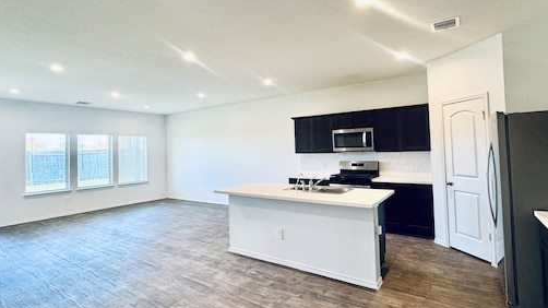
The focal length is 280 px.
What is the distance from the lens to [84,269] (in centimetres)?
355

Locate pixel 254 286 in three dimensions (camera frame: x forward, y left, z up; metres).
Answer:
(3.07, 0.21, -1.41)

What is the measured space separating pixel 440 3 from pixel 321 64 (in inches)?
73.5

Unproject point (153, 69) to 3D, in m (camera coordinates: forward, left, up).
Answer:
(4.05, 1.80, 1.26)

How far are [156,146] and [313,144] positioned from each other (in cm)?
538

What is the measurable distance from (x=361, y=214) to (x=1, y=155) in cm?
727

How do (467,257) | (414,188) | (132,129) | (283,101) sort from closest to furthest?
(467,257), (414,188), (283,101), (132,129)

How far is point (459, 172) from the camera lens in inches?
155

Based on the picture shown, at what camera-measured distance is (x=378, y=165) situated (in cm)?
538

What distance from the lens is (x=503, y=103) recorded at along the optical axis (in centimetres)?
330

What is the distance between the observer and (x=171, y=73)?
14.1 feet

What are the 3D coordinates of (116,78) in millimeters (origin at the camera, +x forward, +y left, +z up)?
(4440, 2588, 1246)

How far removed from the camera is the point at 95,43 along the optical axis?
3.01m

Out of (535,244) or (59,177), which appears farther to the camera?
(59,177)

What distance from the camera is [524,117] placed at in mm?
2478

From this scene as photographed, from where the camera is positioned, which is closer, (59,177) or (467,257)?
(467,257)

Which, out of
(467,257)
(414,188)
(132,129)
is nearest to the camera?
(467,257)

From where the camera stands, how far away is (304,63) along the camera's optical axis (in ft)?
13.4

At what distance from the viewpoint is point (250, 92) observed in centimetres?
599

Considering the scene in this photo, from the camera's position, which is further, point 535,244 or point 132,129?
point 132,129

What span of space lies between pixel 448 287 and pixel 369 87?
3.59m

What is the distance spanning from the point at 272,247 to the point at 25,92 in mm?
5620

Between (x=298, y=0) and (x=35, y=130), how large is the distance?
691 cm
